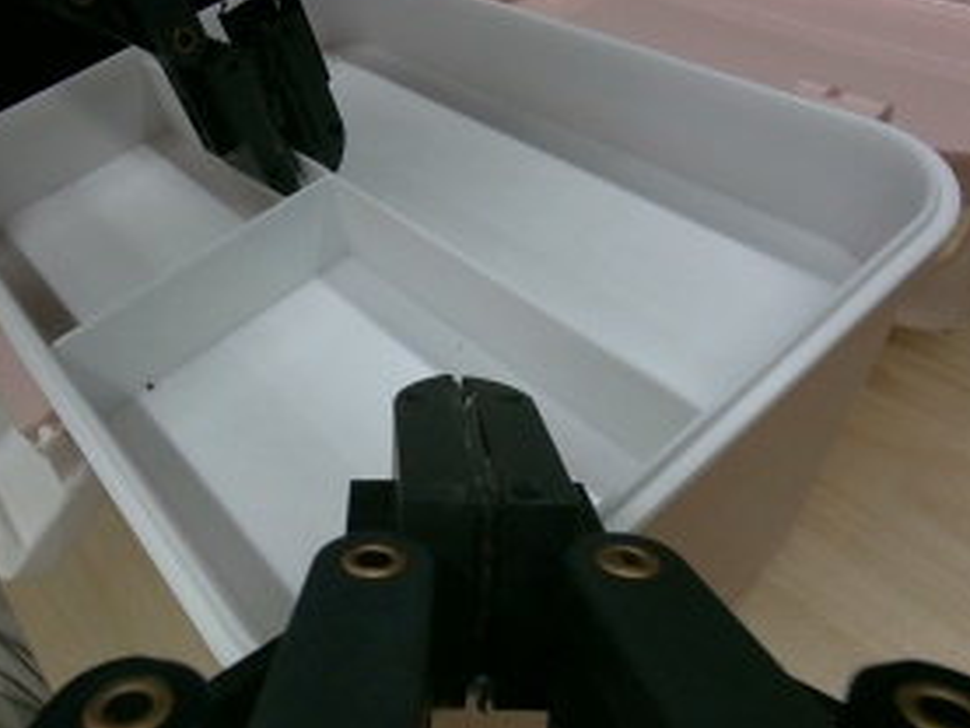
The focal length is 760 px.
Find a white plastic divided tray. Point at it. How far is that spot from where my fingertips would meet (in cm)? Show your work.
Where the fingertips would meet: pixel (451, 436), depth ~ 11.2 cm
White plastic divided tray: pixel (607, 229), depth ~ 18.2 cm
Ahead = object depth - fingertip depth = 18.2 - 11.2 = 7.0 cm
Right of the fingertips ~ 4.3 cm
Down from the fingertips ~ -4.5 cm
Straight-line distance = sqrt(ahead**2 + right**2 + down**2) = sqrt(7.0**2 + 4.3**2 + (-4.5)**2) = 9.4 cm
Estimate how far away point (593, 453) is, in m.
0.15
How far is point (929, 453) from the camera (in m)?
0.24
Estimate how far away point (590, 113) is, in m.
0.20
